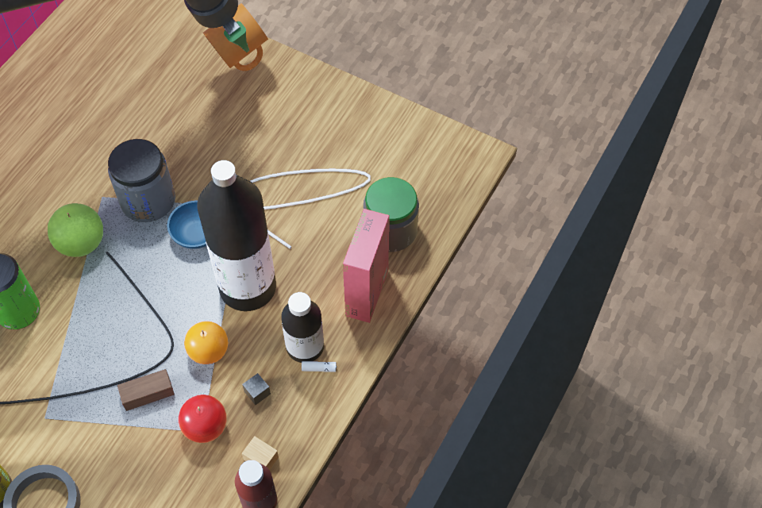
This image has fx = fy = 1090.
Give me the range from the camera to the block at (260,452). (Unit: centimeters) Number only.
151

Distance from the box at (366,265) to the block at (260,452), in centimeters? Number only.
30

What's the camera's distance to point (437,293), in centimeters? Number only.
242

From this vantage point, how far off is the bottle at (237,239), in centimeters? Number only.
146

What depth would a depth sensor at the camera report for the box at (366,265), in centimeters? Number only.
150

Compute the depth of the jar at (141,180) in camera coordinates. (Unit: centimeters) Number only.
163

Point (221,42) or point (263,25), farther from camera?
point (263,25)

the depth at point (86,243), in centimeters? Number only.
165

